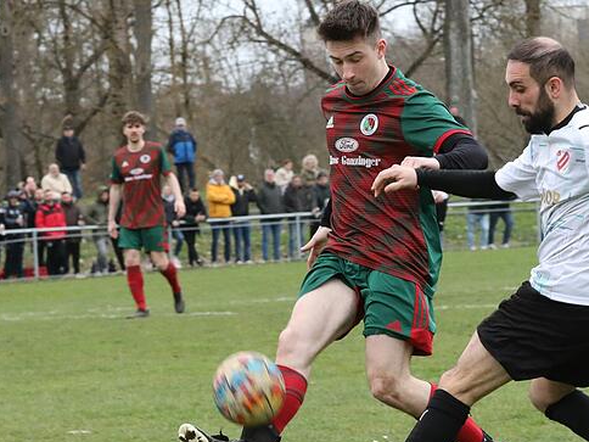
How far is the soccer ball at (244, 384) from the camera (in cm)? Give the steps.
Opposite edges: (247, 350), (247, 426)
Real size ~ 28.8 cm
Apparent size = 426 - 350 = 76 px
Focal length ~ 1380 px
Depth = focal length * real size / apparent size = 1380 * 28.8 / 76 = 522.9 cm
